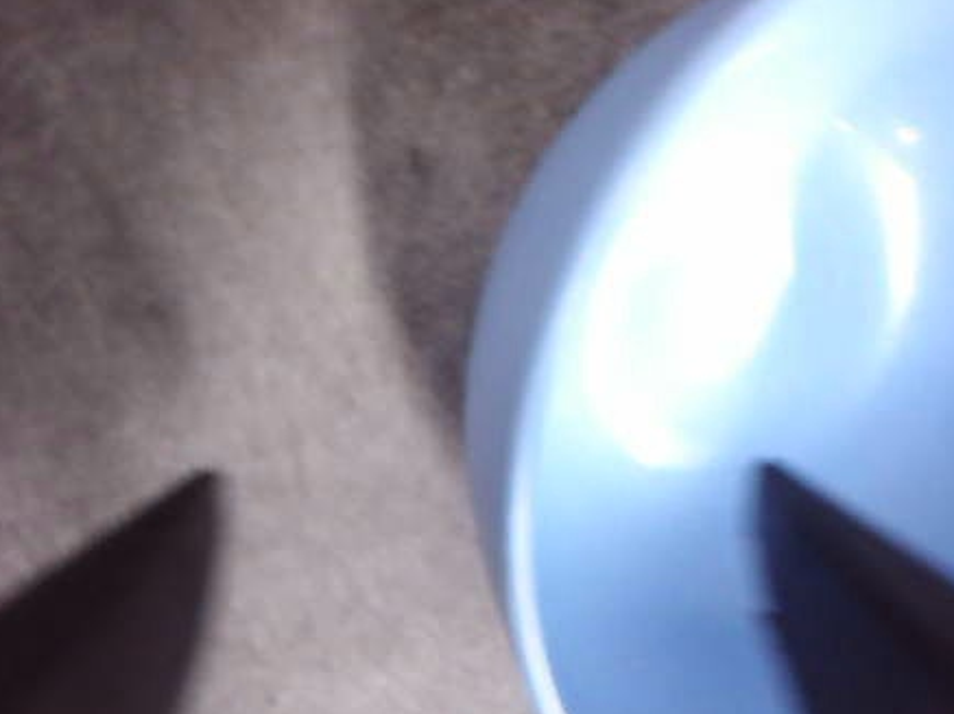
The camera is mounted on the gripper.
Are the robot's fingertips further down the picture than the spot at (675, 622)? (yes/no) No.
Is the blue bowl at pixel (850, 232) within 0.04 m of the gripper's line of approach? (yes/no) No.
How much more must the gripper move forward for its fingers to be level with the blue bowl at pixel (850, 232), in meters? ~0.06 m.
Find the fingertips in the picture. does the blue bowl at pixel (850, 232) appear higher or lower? Higher.
